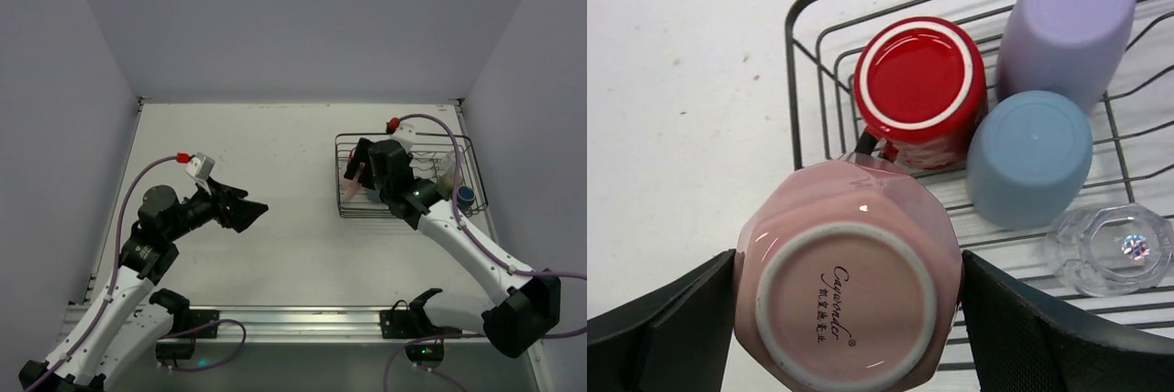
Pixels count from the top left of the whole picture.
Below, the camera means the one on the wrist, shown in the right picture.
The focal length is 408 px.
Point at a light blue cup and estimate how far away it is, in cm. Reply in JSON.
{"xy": [1030, 152], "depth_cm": 20.4}
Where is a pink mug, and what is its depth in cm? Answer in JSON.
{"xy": [848, 303], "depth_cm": 10.6}
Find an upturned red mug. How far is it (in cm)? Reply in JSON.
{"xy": [918, 74], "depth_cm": 24.9}
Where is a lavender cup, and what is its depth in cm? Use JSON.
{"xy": [1070, 18], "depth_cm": 20.6}
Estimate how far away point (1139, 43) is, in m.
0.311
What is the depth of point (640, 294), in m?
0.424
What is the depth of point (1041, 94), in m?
0.208
